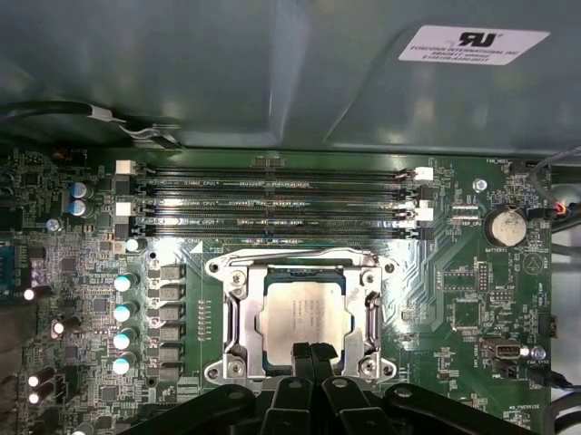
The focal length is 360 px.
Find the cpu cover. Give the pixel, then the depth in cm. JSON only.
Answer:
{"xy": [250, 314], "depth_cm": 18.4}

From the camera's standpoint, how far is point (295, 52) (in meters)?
0.094

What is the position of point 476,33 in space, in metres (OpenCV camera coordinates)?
(0.043, -0.043, 0.082)

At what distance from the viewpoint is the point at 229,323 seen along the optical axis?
0.606 feet

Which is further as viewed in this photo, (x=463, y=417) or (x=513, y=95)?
(x=513, y=95)

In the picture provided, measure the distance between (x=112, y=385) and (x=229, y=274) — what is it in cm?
8.4

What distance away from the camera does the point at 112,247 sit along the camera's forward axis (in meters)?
0.186

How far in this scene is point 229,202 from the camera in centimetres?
19.0

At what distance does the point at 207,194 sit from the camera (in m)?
0.189

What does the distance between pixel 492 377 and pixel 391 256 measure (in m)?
0.090

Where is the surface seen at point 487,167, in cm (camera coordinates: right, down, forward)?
(11.2, -3.1, 20.2)

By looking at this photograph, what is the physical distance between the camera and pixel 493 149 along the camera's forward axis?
19.5 centimetres

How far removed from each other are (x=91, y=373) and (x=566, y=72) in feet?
0.766

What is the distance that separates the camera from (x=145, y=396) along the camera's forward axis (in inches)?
7.33

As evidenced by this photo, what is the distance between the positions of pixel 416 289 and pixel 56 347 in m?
0.192

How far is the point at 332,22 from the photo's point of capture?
0.260 feet

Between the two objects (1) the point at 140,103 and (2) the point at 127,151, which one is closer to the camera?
(1) the point at 140,103

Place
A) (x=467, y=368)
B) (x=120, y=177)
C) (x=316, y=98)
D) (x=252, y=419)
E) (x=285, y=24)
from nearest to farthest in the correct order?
(x=285, y=24) < (x=252, y=419) < (x=316, y=98) < (x=120, y=177) < (x=467, y=368)

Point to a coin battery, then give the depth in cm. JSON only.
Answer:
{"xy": [504, 227], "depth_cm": 19.6}
